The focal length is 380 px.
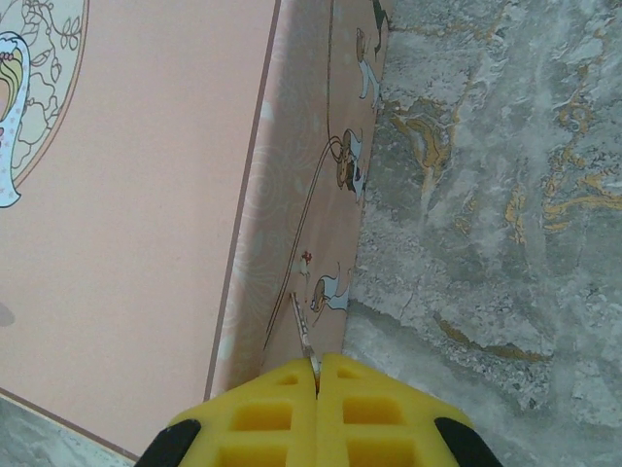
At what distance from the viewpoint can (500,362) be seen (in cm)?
13.3

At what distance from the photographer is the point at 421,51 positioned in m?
0.16

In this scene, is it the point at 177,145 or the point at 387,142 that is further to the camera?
the point at 387,142

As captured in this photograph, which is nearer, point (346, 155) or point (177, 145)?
point (177, 145)

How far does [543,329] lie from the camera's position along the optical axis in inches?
5.10

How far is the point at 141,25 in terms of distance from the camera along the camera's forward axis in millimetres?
99

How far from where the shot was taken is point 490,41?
0.15m

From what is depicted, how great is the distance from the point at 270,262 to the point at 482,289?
0.09 m

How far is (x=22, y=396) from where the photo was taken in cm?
10.4

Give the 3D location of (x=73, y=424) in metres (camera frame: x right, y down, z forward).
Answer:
(-0.060, 0.048, 0.095)

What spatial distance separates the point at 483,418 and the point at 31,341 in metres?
0.15

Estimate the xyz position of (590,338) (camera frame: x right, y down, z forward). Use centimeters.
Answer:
(9.2, 3.4, 12.4)

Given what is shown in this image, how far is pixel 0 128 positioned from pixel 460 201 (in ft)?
0.53

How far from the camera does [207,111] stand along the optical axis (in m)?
0.09

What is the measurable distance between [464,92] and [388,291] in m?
0.09

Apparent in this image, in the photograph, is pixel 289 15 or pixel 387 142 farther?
pixel 387 142

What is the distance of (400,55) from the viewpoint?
0.534ft
